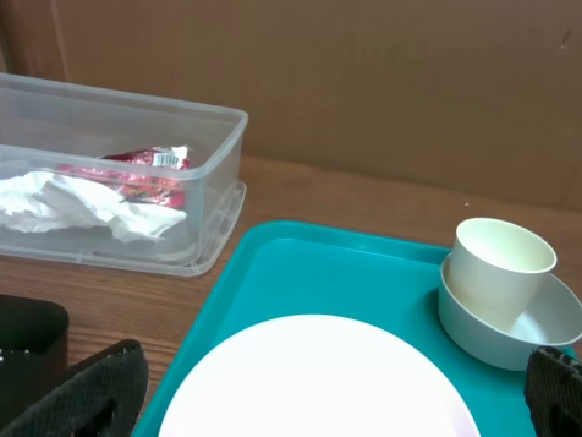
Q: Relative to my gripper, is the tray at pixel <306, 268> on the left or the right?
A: left
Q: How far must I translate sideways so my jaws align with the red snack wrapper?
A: 6.2 inches to the left
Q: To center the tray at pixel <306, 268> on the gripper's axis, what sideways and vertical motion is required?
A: 1.3 inches to the left; 5.6 inches down
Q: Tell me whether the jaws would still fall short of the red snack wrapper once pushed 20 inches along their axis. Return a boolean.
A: false
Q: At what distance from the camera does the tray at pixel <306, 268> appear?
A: 15.4 inches
